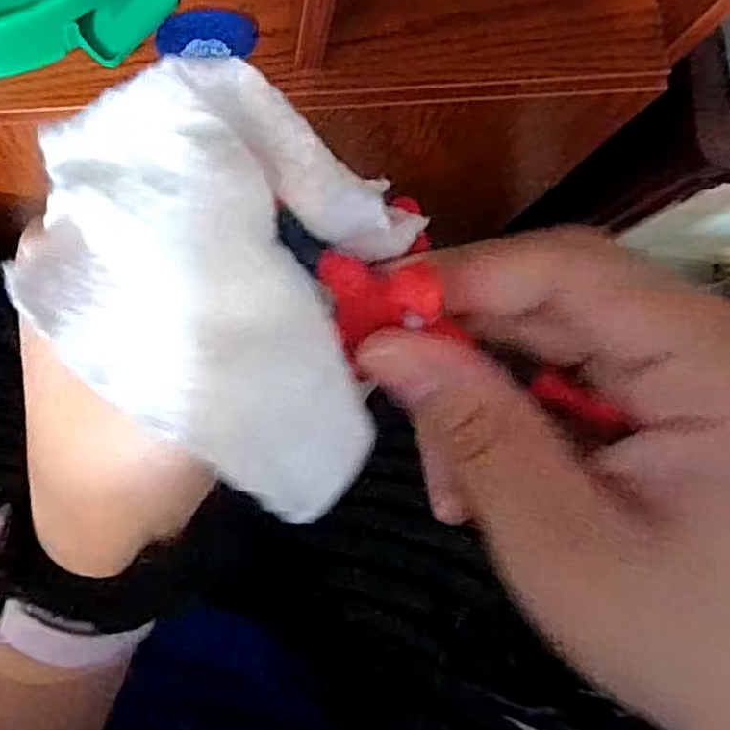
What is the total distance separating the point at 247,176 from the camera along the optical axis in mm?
128

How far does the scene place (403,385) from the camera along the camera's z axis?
0.143 meters

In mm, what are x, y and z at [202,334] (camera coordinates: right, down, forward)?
(-29, -6, 117)

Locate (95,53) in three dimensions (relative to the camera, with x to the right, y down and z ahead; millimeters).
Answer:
(-191, -220, 438)

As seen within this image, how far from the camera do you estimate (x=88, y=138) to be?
126mm

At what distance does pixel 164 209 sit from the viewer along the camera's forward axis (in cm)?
11.9

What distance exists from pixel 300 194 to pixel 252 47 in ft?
1.271

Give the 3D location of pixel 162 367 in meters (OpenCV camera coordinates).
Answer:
(-0.036, 0.000, 0.117)

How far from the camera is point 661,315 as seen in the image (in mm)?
131

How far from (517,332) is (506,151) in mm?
633

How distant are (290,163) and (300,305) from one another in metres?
0.030

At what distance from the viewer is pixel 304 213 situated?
5.59 inches

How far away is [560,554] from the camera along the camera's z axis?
14.3 centimetres

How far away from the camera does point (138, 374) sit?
11.7 centimetres

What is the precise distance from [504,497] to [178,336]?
2.72 inches

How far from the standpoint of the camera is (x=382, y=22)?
20.49 inches
